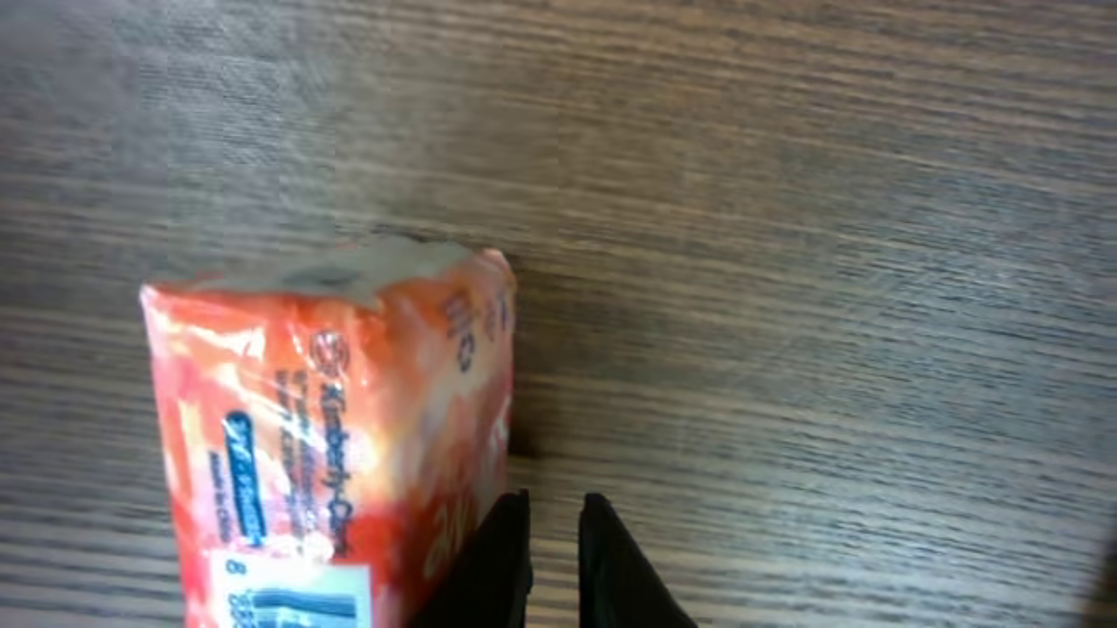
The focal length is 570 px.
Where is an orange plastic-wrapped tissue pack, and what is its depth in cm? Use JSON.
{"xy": [332, 354], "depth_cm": 5.4}
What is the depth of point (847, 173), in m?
0.094
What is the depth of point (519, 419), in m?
0.107
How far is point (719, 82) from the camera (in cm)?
9.2
